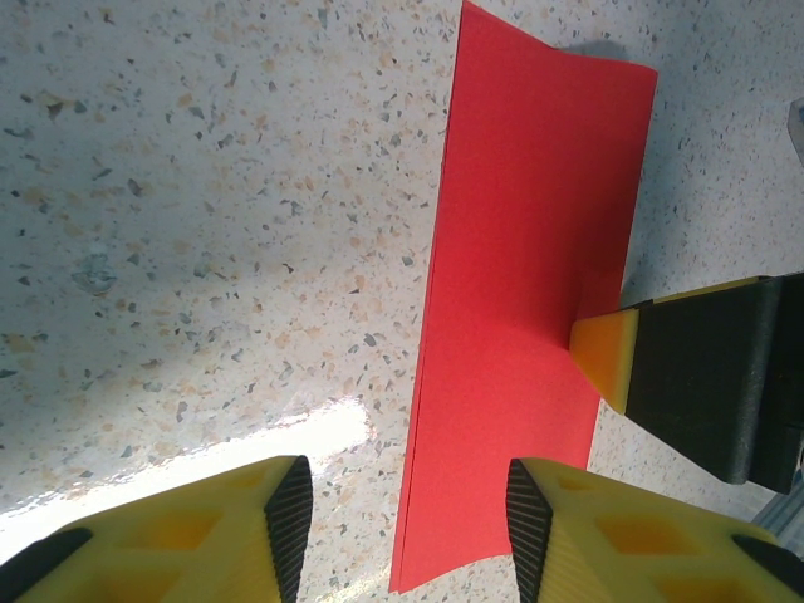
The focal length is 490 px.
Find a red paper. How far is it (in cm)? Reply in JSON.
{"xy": [548, 126], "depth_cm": 17.7}
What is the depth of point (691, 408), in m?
0.14
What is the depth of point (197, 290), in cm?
11.3
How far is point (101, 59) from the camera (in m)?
0.09
